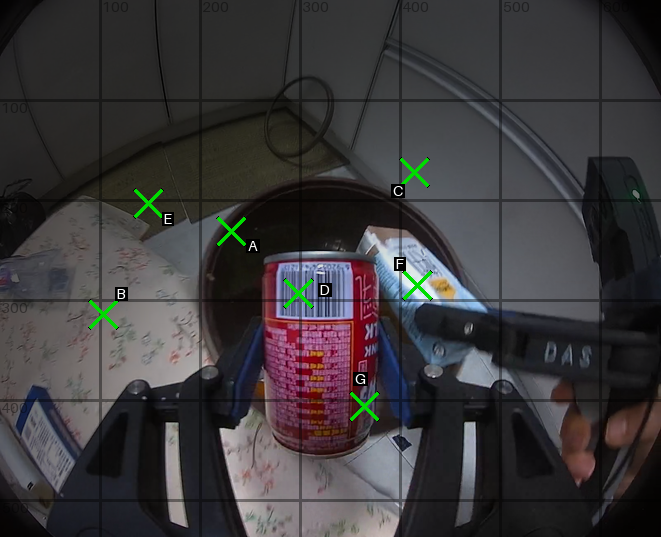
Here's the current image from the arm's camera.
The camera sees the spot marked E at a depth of 54 cm.
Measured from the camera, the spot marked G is 9 cm away.
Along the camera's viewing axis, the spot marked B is 18 cm out.
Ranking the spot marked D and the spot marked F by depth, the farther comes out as the spot marked F.
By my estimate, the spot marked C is 50 cm from the camera.
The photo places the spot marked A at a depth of 22 cm.
